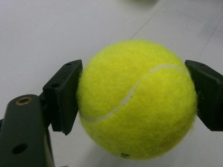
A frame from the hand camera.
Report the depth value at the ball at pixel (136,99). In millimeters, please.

roughly 69mm

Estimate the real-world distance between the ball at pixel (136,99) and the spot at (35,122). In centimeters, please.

roughly 4.3cm

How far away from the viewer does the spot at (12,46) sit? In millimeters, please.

roughly 207mm

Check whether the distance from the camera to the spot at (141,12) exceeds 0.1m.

yes

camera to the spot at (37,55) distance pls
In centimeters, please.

roughly 20.0cm

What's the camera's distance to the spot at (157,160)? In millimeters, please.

roughly 140mm

